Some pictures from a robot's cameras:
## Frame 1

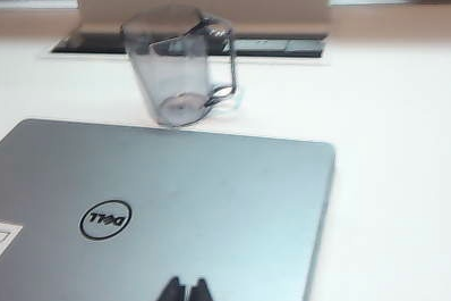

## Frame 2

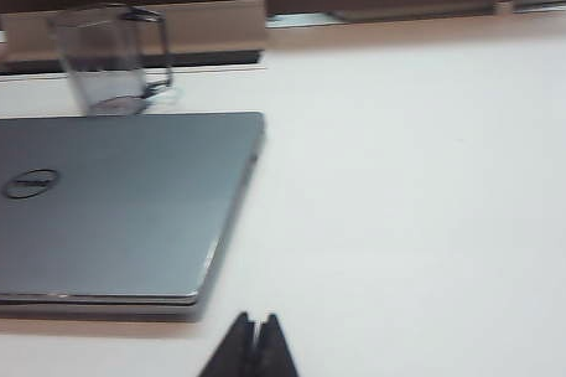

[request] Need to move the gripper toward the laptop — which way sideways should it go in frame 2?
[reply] left
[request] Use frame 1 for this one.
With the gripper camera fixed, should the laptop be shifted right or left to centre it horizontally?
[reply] right
